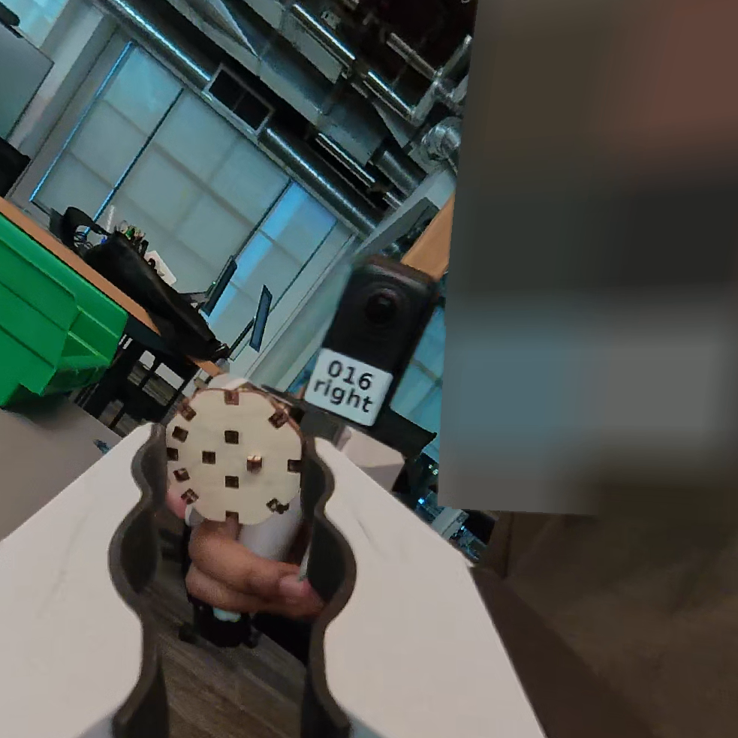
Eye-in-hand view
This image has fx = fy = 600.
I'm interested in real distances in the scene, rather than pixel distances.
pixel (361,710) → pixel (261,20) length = 573.7 cm
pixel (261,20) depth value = 512.7 cm
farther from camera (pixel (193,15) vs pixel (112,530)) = Pixel (193,15)
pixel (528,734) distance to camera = 6.6 cm
